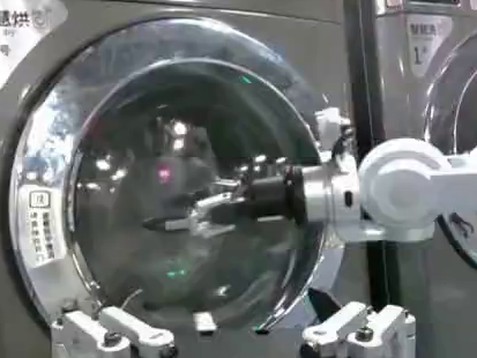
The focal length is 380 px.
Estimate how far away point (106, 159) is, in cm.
56.2
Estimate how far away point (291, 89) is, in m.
0.619
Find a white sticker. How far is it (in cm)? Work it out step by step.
Pixel: (431, 28)
Edge pixels: (430, 15), (430, 64)
Apparent size = 64 - 15 = 49 px
True size: about 9.9 cm
Depth = focal length * true size / apparent size = 380 * 9.9 / 49 = 76.8 cm
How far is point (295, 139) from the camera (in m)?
0.632
